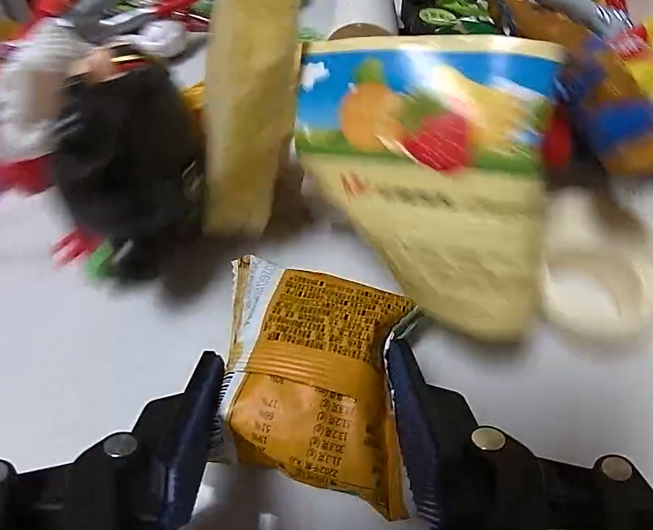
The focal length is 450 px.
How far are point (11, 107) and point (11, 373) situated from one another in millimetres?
103

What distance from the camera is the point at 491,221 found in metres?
0.105

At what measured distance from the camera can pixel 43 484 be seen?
64mm

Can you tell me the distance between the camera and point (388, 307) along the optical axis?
0.129 meters

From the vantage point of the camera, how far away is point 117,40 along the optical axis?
0.762ft

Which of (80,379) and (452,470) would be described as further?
(80,379)

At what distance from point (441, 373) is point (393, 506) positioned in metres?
0.046

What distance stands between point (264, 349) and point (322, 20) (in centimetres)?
25.1

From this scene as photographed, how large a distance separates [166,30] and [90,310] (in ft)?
0.607

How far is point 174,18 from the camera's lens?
0.242m

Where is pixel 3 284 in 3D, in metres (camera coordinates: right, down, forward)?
(-0.142, 0.010, 0.159)

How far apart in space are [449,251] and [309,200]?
81 millimetres

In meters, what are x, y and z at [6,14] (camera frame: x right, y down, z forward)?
(-1.913, -1.502, 1.843)

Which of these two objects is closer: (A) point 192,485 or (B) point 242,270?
(A) point 192,485

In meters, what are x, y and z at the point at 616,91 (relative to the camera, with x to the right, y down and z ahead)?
(0.085, -0.049, 0.102)

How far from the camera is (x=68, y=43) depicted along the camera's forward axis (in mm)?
145

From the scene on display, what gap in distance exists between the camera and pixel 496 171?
0.100m

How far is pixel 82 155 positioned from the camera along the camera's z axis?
3.87 inches

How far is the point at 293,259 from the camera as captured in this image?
0.162 metres

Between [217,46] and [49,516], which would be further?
[217,46]

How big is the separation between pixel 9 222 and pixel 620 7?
0.391 meters

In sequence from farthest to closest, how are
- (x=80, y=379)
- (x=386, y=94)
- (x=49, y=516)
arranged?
1. (x=80, y=379)
2. (x=386, y=94)
3. (x=49, y=516)

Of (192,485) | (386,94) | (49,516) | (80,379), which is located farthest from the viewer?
(80,379)
